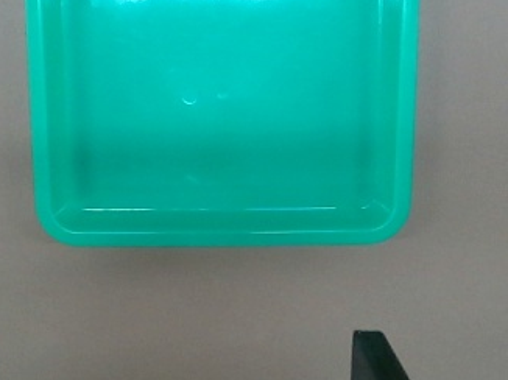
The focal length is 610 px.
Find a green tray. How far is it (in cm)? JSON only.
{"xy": [225, 86], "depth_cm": 54.7}
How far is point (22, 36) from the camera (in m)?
0.541
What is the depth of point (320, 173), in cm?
55.9
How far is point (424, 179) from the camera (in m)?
0.561
